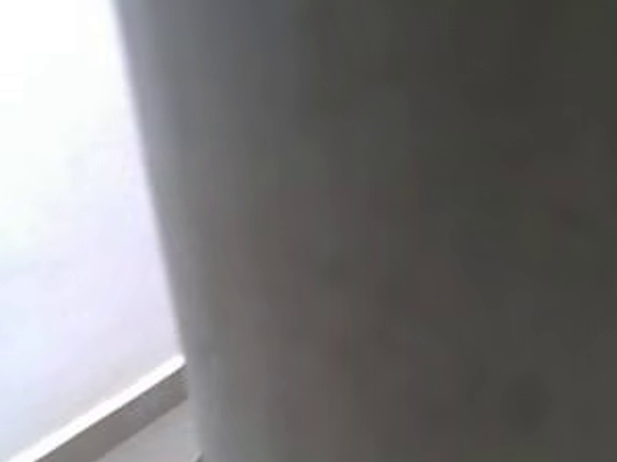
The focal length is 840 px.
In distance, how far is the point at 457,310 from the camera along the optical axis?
0.155 ft

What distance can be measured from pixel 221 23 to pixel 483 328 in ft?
0.075

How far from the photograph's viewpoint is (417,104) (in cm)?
4.5

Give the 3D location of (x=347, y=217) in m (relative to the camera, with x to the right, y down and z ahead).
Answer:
(0.002, -0.001, 0.048)

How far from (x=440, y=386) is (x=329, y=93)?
0.018 metres

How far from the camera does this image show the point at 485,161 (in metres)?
0.044

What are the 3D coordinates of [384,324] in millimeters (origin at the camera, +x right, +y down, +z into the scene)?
(5, 6, 50)

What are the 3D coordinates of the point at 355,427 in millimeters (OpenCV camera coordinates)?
(3, 13, 53)

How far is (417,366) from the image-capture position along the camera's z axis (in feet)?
0.163

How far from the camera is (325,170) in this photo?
0.158 ft

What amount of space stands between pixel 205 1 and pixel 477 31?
1.6cm

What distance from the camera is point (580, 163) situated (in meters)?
0.043

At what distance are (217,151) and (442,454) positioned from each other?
23mm

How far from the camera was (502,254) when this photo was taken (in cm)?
4.5

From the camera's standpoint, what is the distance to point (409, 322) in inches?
1.92

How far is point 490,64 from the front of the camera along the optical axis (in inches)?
1.68

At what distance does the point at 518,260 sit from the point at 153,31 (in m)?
0.027
